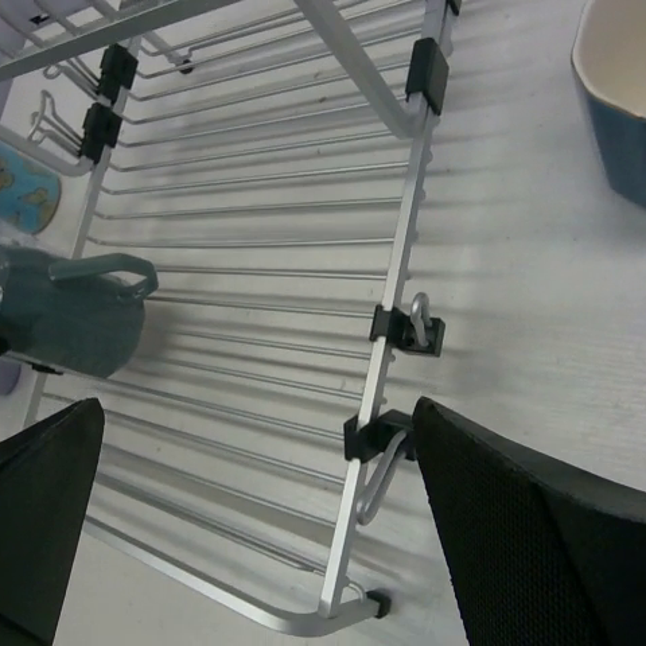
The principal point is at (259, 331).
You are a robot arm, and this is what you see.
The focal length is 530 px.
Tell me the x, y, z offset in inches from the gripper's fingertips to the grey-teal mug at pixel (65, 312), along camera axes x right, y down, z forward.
-5.0, -1.2, 8.0
